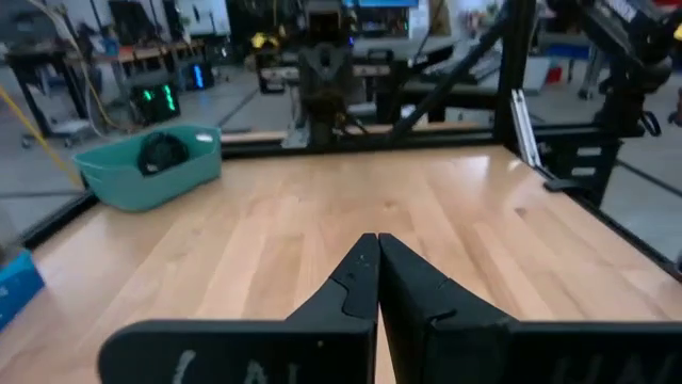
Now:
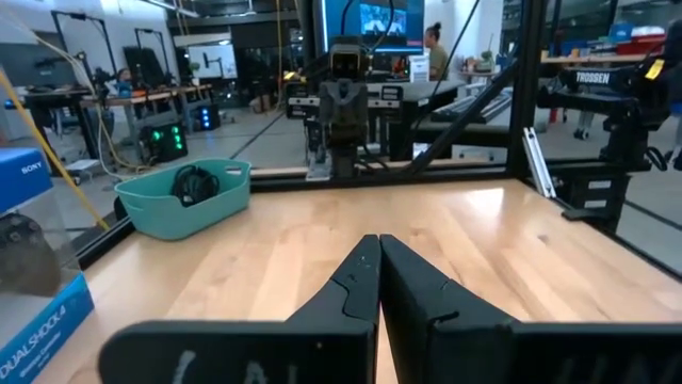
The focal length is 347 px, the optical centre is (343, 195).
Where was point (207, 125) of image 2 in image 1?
[200, 84]
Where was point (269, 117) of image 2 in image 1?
[264, 76]
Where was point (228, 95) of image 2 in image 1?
[223, 51]
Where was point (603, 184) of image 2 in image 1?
[593, 150]
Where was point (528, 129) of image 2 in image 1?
[516, 92]
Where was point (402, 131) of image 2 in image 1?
[389, 93]
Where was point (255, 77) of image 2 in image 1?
[249, 33]
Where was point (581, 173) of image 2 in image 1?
[570, 139]
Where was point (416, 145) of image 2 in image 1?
[404, 107]
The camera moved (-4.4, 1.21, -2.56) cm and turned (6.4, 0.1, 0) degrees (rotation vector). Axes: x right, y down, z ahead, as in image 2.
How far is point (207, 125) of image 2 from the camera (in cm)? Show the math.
In image 1: (200, 84)
Lens distortion: small
Corrected for the turn = (200, 84) rotated by (-6.4, -0.1, 0) degrees = (203, 125)
Shift in x = 203 - 207 = -4 px, too small to triangulate
Depth: about 540.9 cm
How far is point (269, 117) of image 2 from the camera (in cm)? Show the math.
In image 1: (264, 76)
Lens distortion: small
Corrected for the turn = (264, 76) rotated by (-6.4, -0.1, 0) degrees = (266, 118)
Shift in x = 266 - 269 = -3 px, too small to triangulate
Depth: about 573.0 cm
